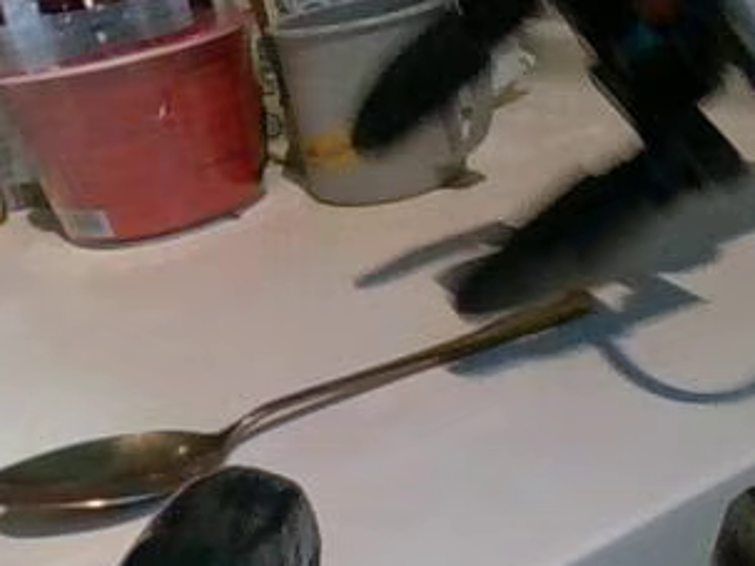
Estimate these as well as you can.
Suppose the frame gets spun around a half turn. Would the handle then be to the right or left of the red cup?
left
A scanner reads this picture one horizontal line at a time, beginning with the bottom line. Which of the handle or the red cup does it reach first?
the handle
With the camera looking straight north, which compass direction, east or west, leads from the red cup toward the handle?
east
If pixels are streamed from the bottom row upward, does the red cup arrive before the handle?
no
